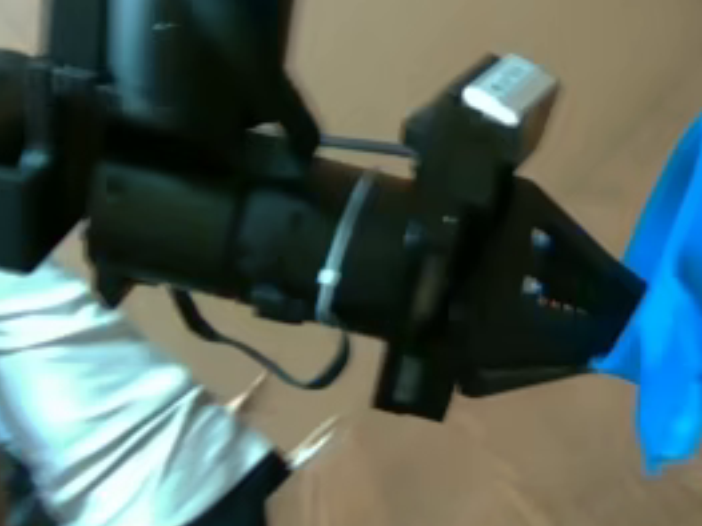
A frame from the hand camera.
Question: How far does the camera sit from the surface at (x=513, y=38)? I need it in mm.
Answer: 963 mm.

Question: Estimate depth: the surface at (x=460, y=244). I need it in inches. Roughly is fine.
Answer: 11 in.

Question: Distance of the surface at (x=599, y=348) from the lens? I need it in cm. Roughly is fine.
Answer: 28 cm.

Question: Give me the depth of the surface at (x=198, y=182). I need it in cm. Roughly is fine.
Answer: 28 cm.

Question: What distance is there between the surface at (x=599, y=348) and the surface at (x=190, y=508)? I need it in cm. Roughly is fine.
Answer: 88 cm.

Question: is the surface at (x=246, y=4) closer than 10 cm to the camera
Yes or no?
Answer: No.

